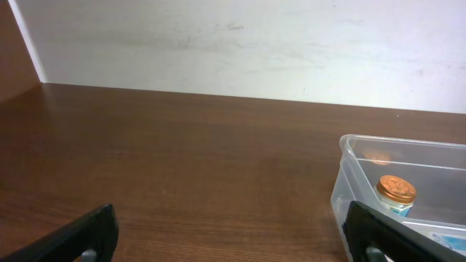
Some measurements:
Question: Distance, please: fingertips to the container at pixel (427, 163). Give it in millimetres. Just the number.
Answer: 316

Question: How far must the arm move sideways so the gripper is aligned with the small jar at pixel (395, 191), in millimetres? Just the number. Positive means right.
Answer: 198

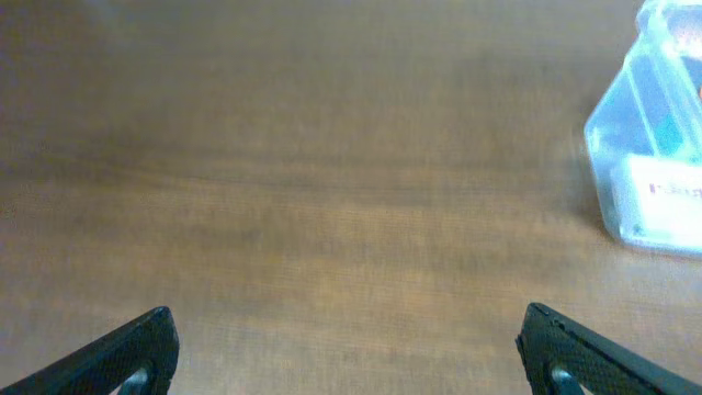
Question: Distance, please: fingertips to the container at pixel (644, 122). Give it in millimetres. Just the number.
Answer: 249

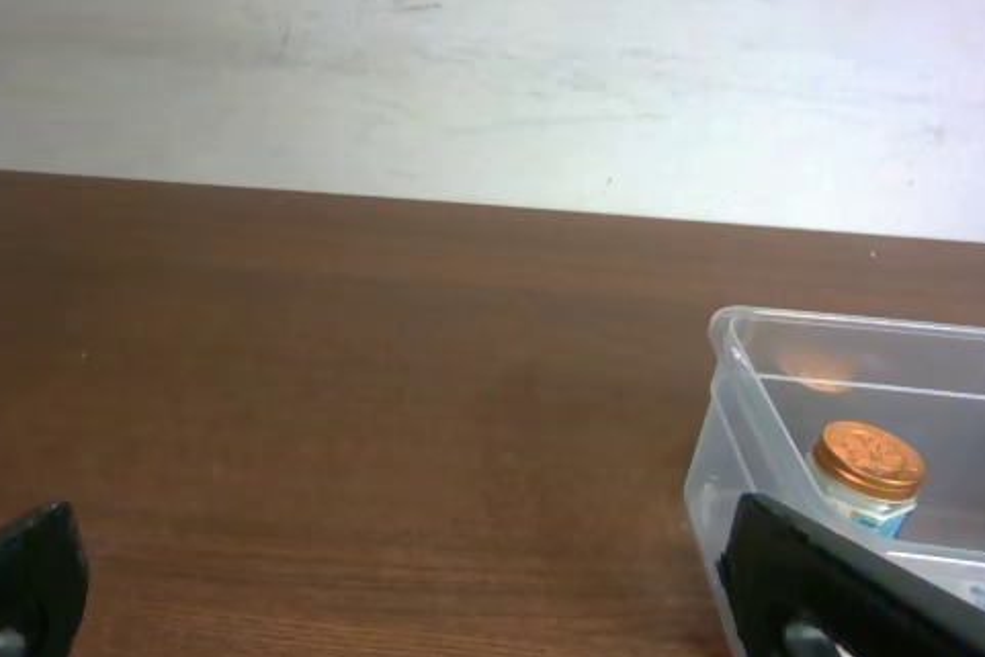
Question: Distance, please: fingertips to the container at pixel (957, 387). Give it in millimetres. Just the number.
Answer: 317

